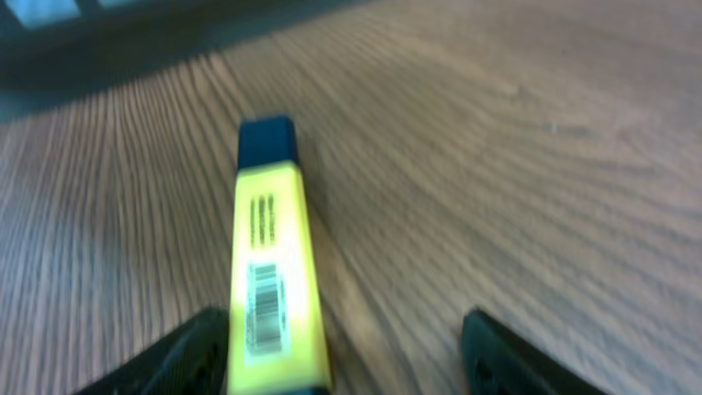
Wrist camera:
Length of the black barcode at column 267, row 312 (longest side)?
0.025 m
Which sits further from the lens, the black barcode at column 267, row 312 or the dark cap at column 267, row 135?
the dark cap
Estimate how far the dark cap at column 267, row 135 lies from the yellow highlighter at column 279, row 357 in the physical scene.
0.086 m
